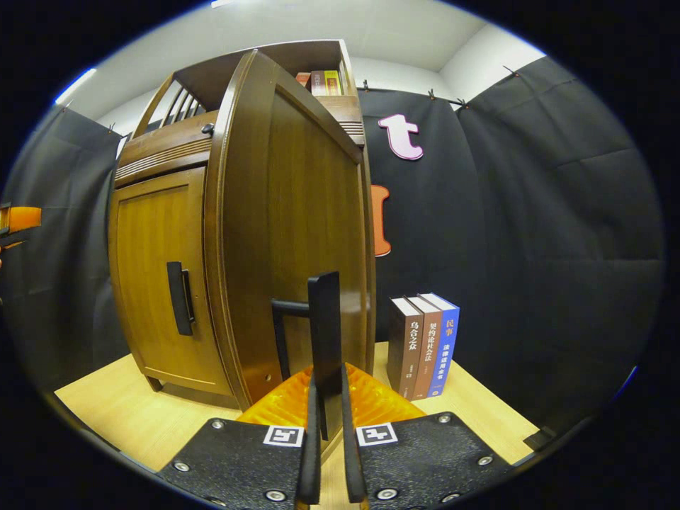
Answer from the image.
Prompt: Check which of the spot at pixel x=156, y=231 and the spot at pixel x=499, y=266 is farther from the camera.
Response: The spot at pixel x=499, y=266.

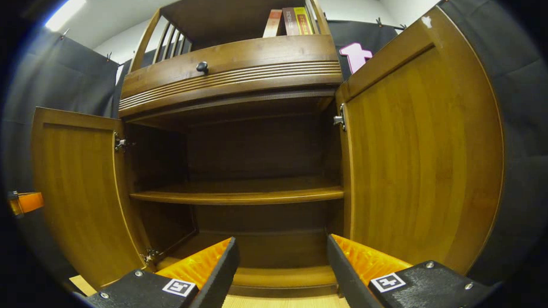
Prompt: Check which of the spot at pixel x=318, y=180 and the spot at pixel x=195, y=96 is farther from the camera.
Response: The spot at pixel x=318, y=180.

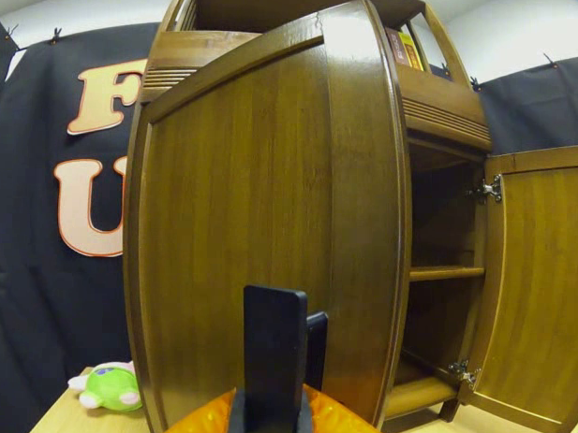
Prompt: Check which of the spot at pixel x=502, y=368 and the spot at pixel x=316, y=336 is farther from the camera.
Response: The spot at pixel x=502, y=368.

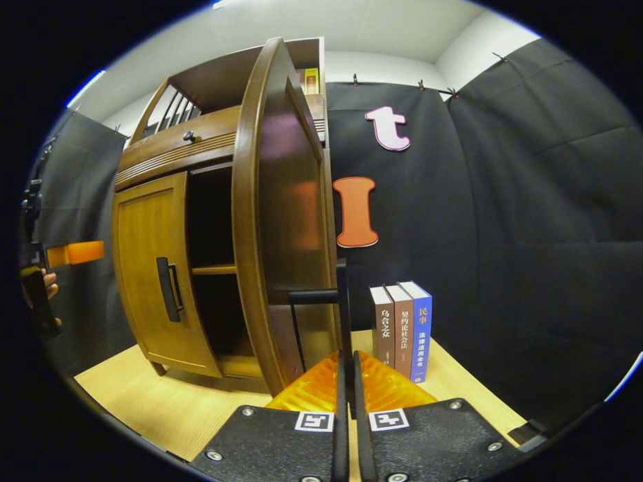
Prompt: Check which of the spot at pixel x=444, y=254 and the spot at pixel x=184, y=197 is farther from the camera.
Response: The spot at pixel x=444, y=254.

